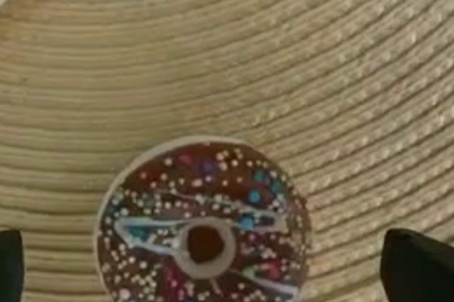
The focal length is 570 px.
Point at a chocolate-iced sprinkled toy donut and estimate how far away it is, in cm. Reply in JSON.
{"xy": [203, 226], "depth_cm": 12.0}
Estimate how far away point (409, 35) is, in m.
0.132
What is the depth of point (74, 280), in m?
0.138
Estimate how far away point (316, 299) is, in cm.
13.9
